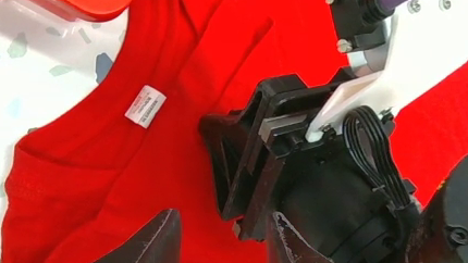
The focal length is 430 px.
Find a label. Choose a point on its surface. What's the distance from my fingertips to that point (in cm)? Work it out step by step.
Where the fingertips would meet: pixel (221, 218), depth ≈ 14.8 cm
Label: pixel (149, 100), depth ≈ 27.9 cm
Forward = object depth − fingertip depth = 27.9 − 14.8 = 13.1 cm
Right of the fingertips ≈ -5.5 cm
Down from the fingertips ≈ -5.6 cm
Straight-line distance = √(forward² + right² + down²) = √(13.1² + (-5.5)² + (-5.6)²) = 15.3 cm
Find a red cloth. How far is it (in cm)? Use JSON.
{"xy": [230, 14], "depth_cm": 32.5}
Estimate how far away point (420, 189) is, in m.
0.437
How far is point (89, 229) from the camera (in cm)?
26.9
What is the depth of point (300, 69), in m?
0.357
